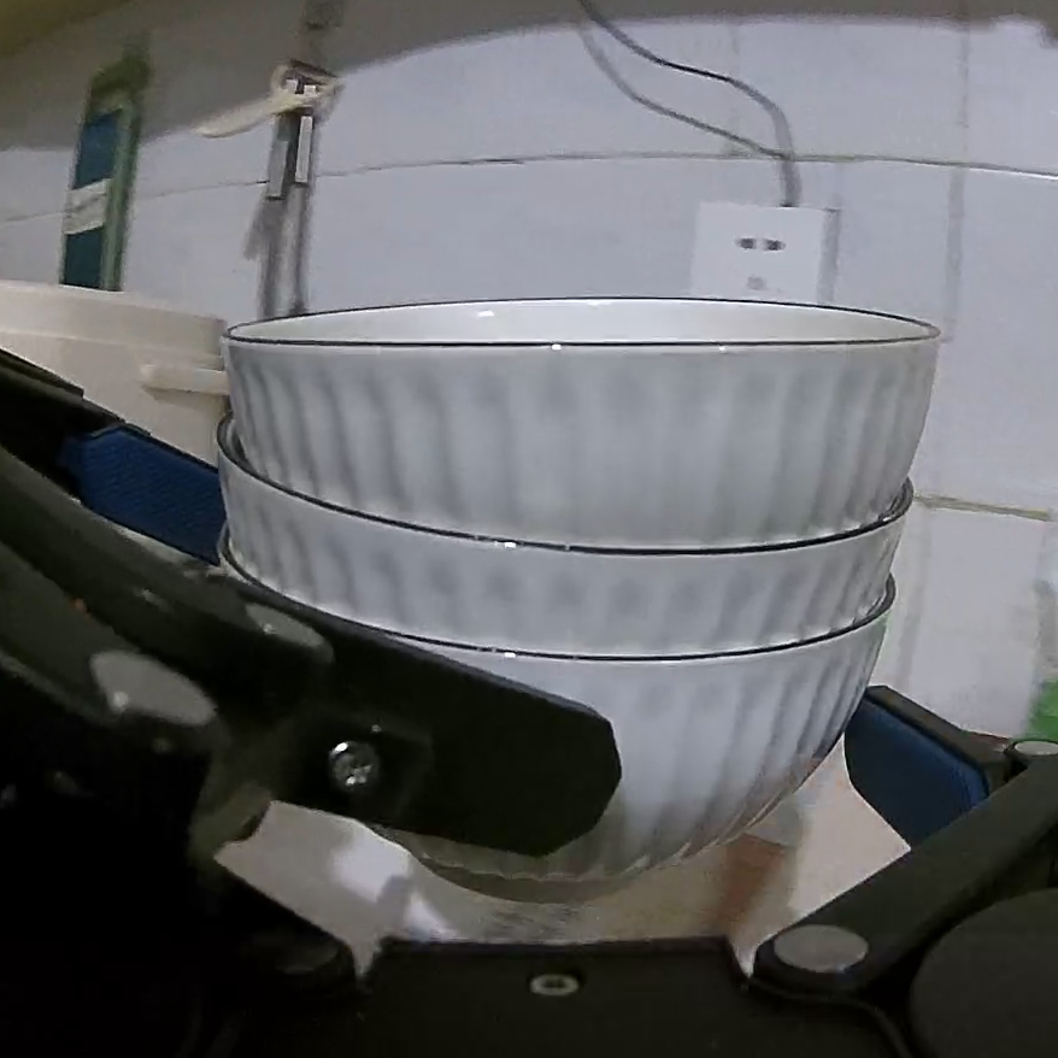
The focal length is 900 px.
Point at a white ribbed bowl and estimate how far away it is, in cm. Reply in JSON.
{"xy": [541, 421], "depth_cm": 9.1}
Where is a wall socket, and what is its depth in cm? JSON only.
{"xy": [748, 252], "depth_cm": 54.2}
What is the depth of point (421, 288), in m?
0.670
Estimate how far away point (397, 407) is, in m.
0.094
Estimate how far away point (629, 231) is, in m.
0.586
